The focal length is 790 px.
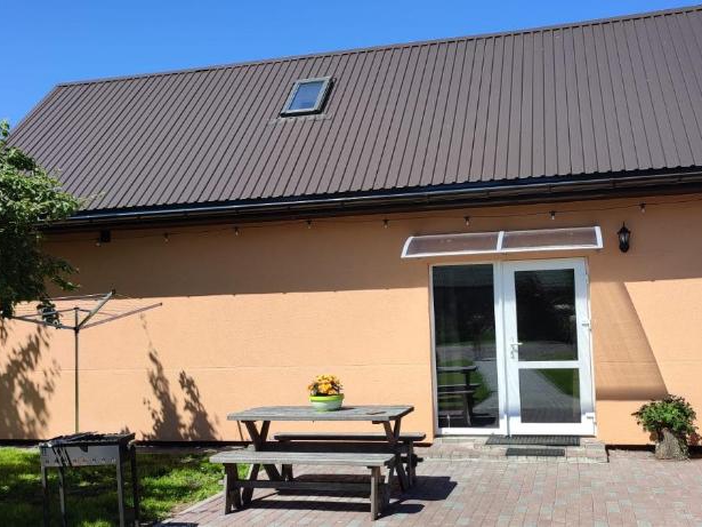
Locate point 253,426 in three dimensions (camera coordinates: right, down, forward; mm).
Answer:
(-913, 1533, 7386)

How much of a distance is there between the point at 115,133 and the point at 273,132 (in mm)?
3114

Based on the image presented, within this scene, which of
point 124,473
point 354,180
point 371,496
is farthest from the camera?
point 354,180

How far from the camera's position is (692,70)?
11.0 metres

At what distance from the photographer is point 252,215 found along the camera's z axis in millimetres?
10227

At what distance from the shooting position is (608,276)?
30.3 ft

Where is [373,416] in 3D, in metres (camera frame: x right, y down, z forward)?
(0.19, 1.32, 6.79)

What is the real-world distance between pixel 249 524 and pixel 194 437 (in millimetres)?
4328

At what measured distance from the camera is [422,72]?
42.4 feet

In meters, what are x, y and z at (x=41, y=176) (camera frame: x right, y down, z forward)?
(-3.56, -1.00, 9.00)

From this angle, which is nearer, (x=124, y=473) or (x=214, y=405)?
(x=124, y=473)

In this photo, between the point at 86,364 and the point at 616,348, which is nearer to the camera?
the point at 616,348

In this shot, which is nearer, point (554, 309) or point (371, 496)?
point (371, 496)

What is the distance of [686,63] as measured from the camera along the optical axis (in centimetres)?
1120

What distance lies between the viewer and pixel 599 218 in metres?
9.30

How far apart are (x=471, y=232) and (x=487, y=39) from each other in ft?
17.3

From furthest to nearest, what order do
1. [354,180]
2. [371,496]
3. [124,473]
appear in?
[354,180] > [124,473] > [371,496]

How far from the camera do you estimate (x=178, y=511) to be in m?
6.94

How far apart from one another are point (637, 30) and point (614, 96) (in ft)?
7.87

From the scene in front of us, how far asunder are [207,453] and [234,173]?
3.79 meters

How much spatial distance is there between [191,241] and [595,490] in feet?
19.9

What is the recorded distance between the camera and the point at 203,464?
29.7 feet

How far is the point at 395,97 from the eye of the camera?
1223 cm
